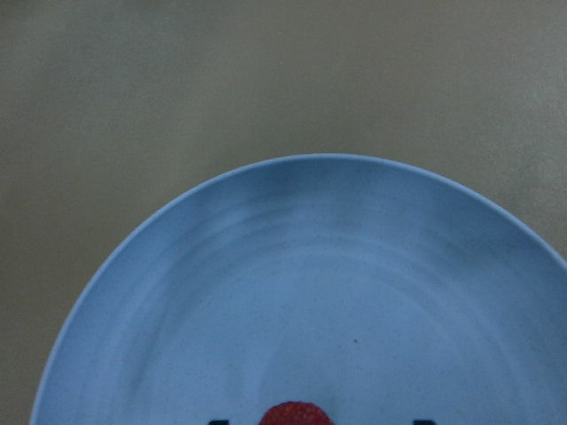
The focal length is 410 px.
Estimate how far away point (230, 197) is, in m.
0.188
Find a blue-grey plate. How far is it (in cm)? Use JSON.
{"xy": [359, 287], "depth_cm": 18.4}
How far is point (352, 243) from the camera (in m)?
0.189
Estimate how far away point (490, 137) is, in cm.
20.4
